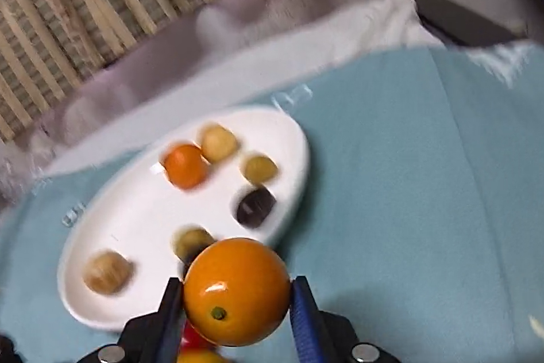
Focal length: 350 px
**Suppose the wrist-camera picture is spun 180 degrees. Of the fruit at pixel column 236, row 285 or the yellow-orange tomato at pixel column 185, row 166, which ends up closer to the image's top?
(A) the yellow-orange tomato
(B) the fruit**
B

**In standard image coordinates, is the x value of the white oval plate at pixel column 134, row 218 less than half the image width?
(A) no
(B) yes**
B

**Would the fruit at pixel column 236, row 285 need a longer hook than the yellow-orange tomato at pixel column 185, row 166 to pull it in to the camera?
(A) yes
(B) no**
B

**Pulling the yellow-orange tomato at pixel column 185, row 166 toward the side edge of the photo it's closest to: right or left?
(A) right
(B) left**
B

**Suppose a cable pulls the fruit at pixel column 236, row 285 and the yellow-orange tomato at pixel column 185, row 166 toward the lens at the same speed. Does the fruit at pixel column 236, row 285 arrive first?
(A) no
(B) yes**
B

